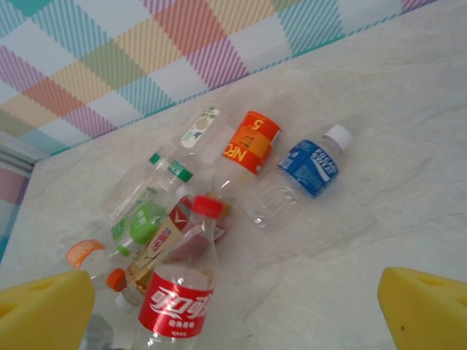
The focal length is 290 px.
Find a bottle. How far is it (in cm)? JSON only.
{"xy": [309, 168], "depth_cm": 33.0}
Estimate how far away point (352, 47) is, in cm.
44.7
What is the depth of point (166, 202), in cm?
43.0
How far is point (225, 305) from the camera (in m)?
0.370
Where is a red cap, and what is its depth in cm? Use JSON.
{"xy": [206, 205], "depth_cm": 37.5}
